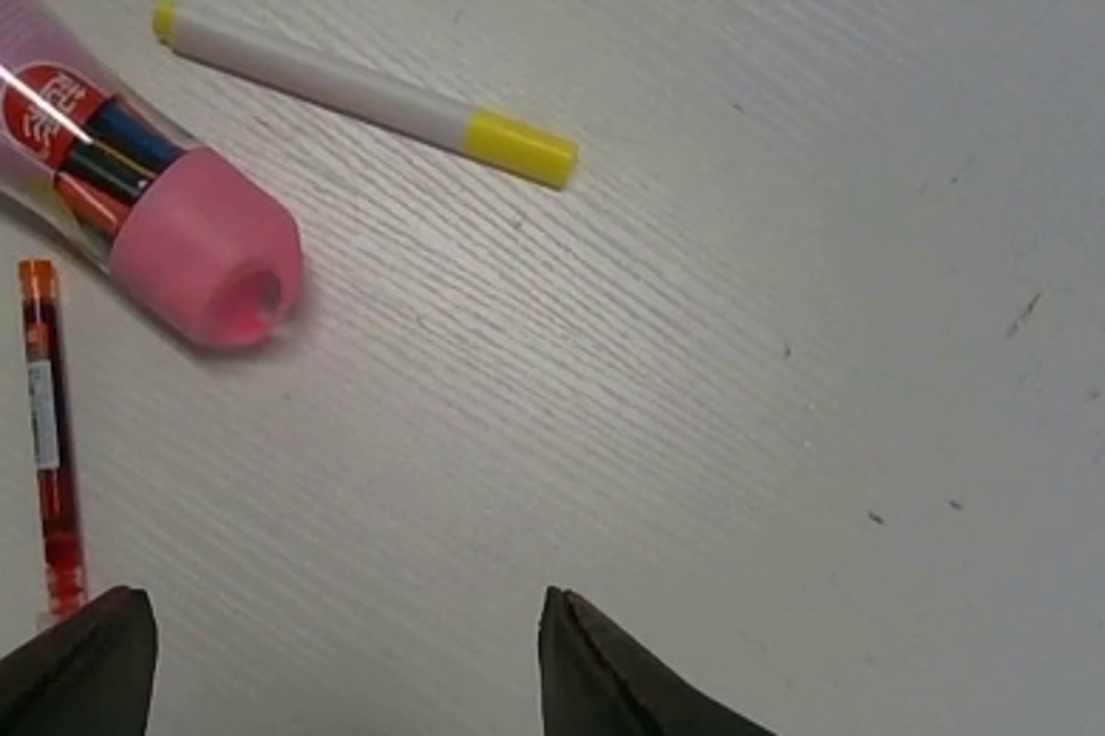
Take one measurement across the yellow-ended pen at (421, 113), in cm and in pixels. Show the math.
Physical size ~ 12.3 cm
Edges: (154, 20), (574, 167)
Size in pixels = sqrt((574 - 154)**2 + (167 - 20)**2) = 445 px
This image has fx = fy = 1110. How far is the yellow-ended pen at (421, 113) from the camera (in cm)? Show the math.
Depth = focal length * physical size / size in pixels = 1110 * 12.3 / 445 = 30.7 cm
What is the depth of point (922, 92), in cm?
30.2
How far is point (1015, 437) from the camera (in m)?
0.302
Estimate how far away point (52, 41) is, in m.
0.279
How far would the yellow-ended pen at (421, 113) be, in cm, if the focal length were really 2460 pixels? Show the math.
Depth = focal length * physical size / size in pixels = 2460 * 12.3 / 445 = 68.0 cm
